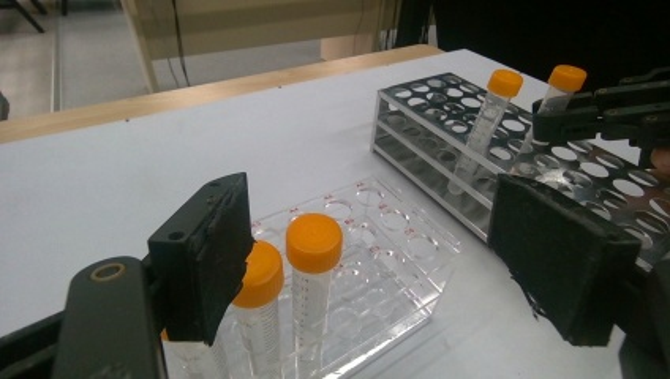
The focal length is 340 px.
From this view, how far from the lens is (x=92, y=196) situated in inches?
11.97

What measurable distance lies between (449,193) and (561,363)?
146 millimetres

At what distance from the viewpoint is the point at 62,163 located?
1.105 feet

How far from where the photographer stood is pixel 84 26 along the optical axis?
281.3 cm

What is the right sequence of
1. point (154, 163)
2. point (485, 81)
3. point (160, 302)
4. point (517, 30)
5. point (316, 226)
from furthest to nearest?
1. point (517, 30)
2. point (485, 81)
3. point (154, 163)
4. point (316, 226)
5. point (160, 302)

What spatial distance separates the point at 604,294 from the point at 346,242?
13.4 centimetres

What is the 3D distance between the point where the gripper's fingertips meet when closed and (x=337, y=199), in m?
0.10

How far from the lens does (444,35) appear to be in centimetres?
149.2

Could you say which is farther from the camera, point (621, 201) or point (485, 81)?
point (485, 81)

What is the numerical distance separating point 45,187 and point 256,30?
1.41 meters

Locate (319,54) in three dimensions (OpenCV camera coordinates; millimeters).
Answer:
(-106, -943, 2385)

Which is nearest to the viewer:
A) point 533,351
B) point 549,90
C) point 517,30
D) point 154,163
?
point 533,351

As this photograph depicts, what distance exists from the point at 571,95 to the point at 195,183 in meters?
0.32

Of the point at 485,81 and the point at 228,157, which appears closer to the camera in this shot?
the point at 228,157

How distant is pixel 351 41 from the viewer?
5.941ft

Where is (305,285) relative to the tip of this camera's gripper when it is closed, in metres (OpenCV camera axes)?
(-0.021, 0.034, 0.019)

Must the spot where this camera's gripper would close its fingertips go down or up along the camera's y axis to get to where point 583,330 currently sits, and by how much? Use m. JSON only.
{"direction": "down", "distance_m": 0.026}

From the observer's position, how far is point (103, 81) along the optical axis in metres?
2.05

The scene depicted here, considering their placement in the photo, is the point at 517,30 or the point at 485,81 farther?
the point at 517,30

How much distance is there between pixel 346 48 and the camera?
189.6 centimetres

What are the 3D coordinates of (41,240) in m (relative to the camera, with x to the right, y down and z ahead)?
(-0.228, 0.040, 0.264)

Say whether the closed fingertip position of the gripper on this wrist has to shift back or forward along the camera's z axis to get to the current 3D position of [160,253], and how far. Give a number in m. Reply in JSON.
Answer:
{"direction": "back", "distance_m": 0.047}

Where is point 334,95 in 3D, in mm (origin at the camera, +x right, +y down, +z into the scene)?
(-1, -133, 483)

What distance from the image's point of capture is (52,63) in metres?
2.20

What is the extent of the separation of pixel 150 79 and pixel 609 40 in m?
1.67

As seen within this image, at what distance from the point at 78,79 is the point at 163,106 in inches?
83.81

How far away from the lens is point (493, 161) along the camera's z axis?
25.1 cm
